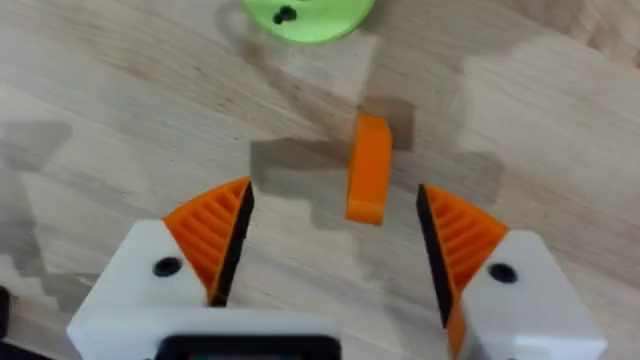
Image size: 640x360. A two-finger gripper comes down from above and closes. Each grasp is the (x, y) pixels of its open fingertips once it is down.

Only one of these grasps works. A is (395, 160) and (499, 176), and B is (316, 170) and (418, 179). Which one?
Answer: B

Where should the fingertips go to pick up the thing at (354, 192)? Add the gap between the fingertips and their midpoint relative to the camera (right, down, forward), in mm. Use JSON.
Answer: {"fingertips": [[334, 160], [404, 174]], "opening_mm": 42, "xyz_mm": [26, -4, 213]}

